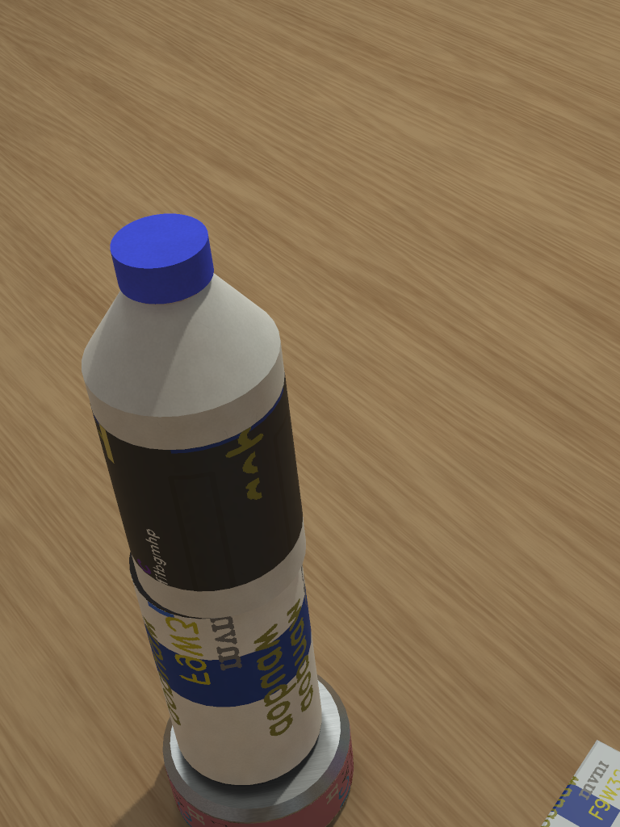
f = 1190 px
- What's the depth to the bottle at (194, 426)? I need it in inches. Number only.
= 14.5
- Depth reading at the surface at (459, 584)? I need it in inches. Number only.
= 25.0
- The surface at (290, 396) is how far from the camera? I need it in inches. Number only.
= 30.0
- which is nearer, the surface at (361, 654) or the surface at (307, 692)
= surface at (307, 692)
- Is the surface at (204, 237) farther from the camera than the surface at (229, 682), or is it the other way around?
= surface at (229, 682)
